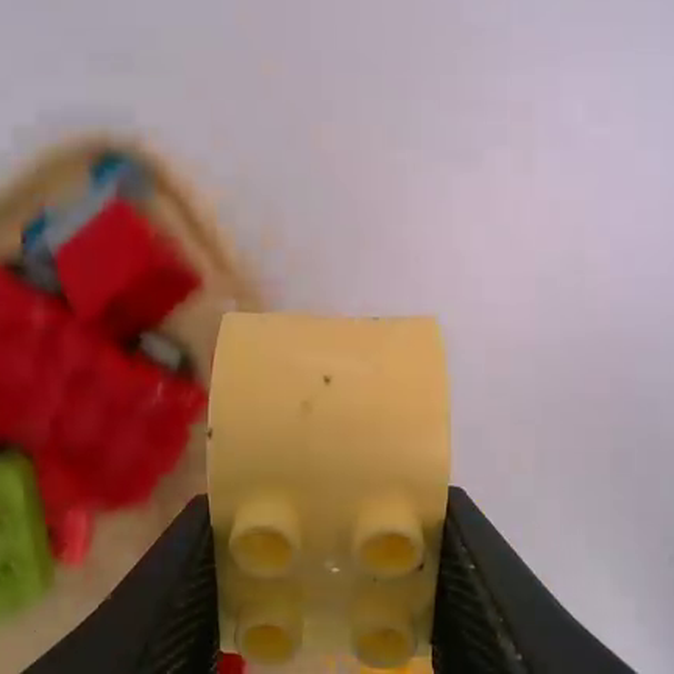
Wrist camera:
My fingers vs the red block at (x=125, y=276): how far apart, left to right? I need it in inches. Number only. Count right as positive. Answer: -2.5
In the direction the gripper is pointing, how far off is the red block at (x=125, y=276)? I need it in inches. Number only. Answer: 4.2
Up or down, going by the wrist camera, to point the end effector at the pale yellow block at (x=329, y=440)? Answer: up
